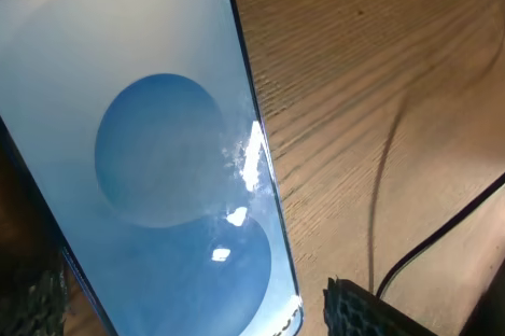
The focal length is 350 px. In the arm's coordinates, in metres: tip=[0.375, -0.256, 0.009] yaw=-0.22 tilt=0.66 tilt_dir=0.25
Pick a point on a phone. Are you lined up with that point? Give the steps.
Phone: pixel (103, 59)
Spot straight below the gripper: (165, 270)
Gap right in the image ≈ -0.018 m
Gap up in the image ≈ 0.062 m
Image right, in the arm's axes = (cos(yaw), sin(yaw)) = (cos(-0.22), sin(-0.22)) = (0.976, -0.218)
Image up, in the arm's axes = (-sin(yaw), cos(yaw)) = (0.218, 0.976)
Move = gap right * image right + gap up * image up = -0.018 * (0.976, -0.218) + 0.062 * (0.218, 0.976) = (-0.004, 0.064) m
Target = tip + move = (0.375, -0.256) + (-0.004, 0.064) = (0.371, -0.192) m
Distance to move = sqrt((-0.004)^2 + 0.064^2) = 0.064 m
Lined up (within 0.02 m)? 0.064 >= 0.02, so no
